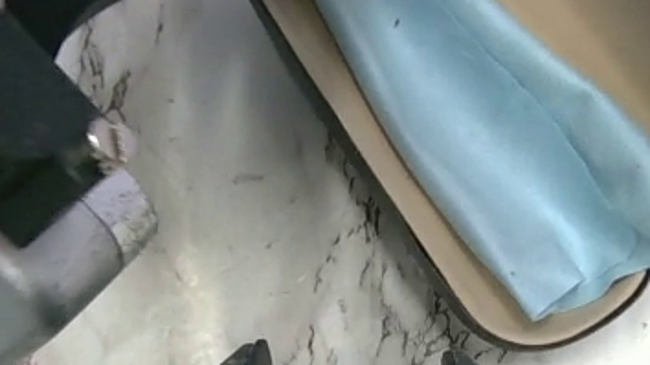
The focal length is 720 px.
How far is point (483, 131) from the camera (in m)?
0.19
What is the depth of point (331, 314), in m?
0.21
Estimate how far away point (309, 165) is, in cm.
22.4
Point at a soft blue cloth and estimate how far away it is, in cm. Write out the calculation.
Pixel: (555, 189)
Endpoints: (403, 155), (537, 41)
Size in the image = √((537 - 403)² + (155 - 41)²) = 176 px
True size ≈ 4.6 cm
Depth = focal length × true size / size in the image = 720 × 4.6 / 176 = 18.8 cm
